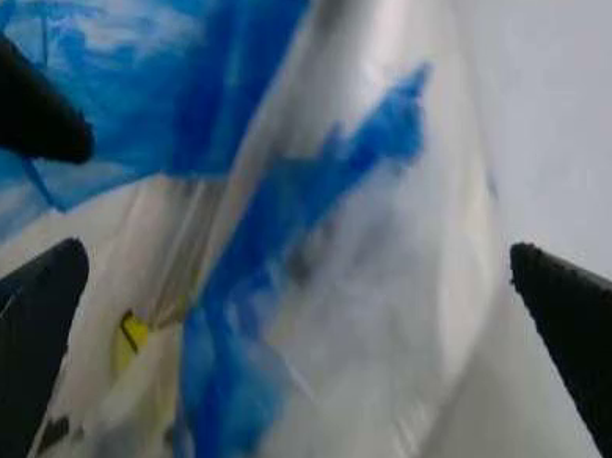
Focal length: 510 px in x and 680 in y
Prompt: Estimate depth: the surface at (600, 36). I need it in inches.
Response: 7.8

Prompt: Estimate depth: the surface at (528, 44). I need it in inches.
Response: 8.1

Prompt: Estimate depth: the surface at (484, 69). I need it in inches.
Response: 8.4

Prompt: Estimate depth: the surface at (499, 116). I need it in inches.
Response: 8.5

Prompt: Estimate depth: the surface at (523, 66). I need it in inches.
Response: 8.2

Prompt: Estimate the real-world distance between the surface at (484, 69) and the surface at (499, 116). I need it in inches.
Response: 0.6

